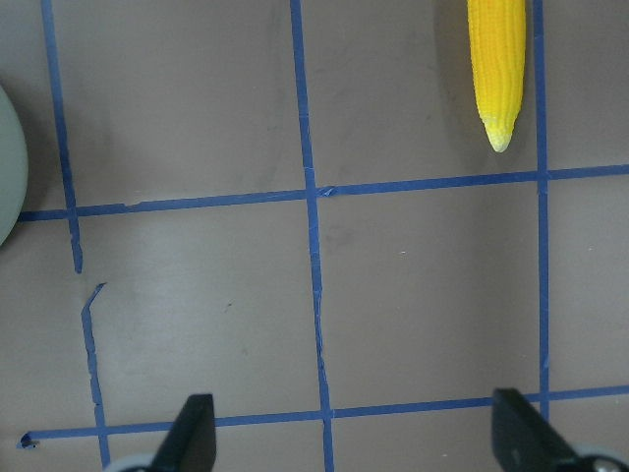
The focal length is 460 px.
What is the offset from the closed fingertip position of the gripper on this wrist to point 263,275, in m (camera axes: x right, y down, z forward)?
(-0.066, -0.018, 0.316)

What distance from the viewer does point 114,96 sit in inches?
17.77

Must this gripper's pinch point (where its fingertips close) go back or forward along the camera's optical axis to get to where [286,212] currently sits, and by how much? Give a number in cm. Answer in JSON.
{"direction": "forward", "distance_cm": 30.8}

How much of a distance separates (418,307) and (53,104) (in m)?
0.423

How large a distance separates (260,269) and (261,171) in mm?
101

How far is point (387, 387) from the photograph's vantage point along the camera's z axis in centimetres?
49.4

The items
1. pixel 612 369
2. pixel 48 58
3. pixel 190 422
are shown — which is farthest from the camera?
pixel 612 369

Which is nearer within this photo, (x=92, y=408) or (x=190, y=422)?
(x=190, y=422)

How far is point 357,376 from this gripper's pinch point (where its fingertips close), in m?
0.346

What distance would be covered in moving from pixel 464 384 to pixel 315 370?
0.162 m

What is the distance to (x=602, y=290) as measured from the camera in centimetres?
48.2

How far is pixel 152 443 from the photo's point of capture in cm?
50.1

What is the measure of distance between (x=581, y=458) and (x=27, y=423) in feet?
1.850

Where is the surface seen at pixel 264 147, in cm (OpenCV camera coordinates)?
(-5.1, -9.0, 45.9)

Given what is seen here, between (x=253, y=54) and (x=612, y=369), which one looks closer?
(x=253, y=54)

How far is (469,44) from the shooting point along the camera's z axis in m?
0.447

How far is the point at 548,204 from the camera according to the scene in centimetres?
46.9

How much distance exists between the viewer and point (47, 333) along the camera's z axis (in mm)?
483

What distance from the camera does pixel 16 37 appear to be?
44.3 cm

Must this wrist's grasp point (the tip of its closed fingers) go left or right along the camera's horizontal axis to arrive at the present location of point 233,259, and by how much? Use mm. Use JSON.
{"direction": "left", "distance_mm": 98}

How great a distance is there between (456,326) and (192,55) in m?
0.387

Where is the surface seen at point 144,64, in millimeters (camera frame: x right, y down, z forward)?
(-168, -170, 447)

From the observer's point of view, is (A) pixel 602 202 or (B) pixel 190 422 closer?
(B) pixel 190 422

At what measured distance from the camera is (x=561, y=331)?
1.599 ft

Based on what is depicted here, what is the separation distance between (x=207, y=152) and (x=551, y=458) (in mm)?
411

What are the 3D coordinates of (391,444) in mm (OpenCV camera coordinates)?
(84, 229, 504)

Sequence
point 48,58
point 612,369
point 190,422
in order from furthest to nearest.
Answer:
1. point 612,369
2. point 48,58
3. point 190,422
